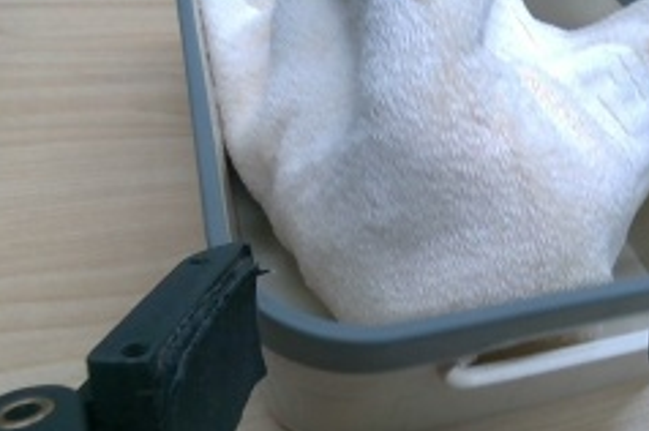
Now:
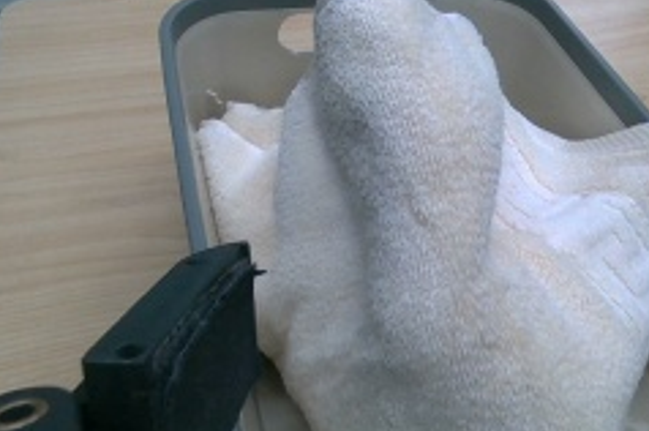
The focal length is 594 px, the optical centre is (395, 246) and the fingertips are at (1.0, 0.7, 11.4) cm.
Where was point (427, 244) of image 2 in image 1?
[420, 16]
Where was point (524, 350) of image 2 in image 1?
[514, 133]
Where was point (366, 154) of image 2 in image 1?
out of view
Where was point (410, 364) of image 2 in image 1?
[397, 132]
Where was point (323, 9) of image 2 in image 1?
out of view
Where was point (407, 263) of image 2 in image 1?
[399, 35]
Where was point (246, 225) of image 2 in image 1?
[242, 66]
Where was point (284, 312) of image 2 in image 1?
[275, 132]
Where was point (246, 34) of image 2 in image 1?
out of view
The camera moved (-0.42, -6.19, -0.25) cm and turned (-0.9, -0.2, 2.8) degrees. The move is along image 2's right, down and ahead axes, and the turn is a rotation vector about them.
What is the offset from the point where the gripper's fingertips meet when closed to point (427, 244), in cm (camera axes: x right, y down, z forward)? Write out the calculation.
Same point in image 1: (420, 16)
Lens distortion: small
With the camera's turn undone = (420, 16) rotated by (0.9, 0.2, -2.8) degrees = (411, 4)
Shift in y = 4 - 244 = -240 px
Pixels from centre = 4 - 246 = -242 px
Depth = (focal length * move down - pixels from centre * move ahead) / shift = (594 * (-6.19) - (-242) * (-0.25)) / (-240) = (-3676.86 - 60.5) / (-240) = -3737.36 / (-240) = 15.6 cm
Right of the camera = (x - centre x) * depth / focal length = (427 - 395) * 15.6 / 594 = 0.8 cm
Down from the camera = (y - centre y) * depth / focal length = (244 - 246) * 15.6 / 594 = -0.1 cm
From the fingertips = (right, down, depth) - fingertips = (0.8, -0.1, 15.6) - (1.0, 0.7, 11.4) = (-0.2, -0.8, 4.2) cm
Between the fingers? no
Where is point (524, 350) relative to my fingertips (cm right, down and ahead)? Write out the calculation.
Same point in image 1: (514, 133)
Lens distortion: small
With the camera's turn undone = (514, 133) rotated by (0.9, 0.2, -2.8) degrees = (511, 117)
Shift in y = 117 - 350 = -233 px
Pixels from centre = 117 - 246 = -129 px
Depth = (focal length * move down - pixels from centre * move ahead) / shift = (594 * (-6.19) - (-129) * (-0.25)) / (-233) = (-3676.86 - 32.25) / (-233) = -3709.11 / (-233) = 15.9 cm
Right of the camera = (x - centre x) * depth / focal length = (524 - 395) * 15.9 / 594 = 3.5 cm
Down from the camera = (y - centre y) * depth / focal length = (350 - 246) * 15.9 / 594 = 2.8 cm
From the fingertips = (right, down, depth) - fingertips = (3.5, 2.8, 15.9) - (1.0, 0.7, 11.4) = (2.5, 2.1, 4.5) cm
Between the fingers? no
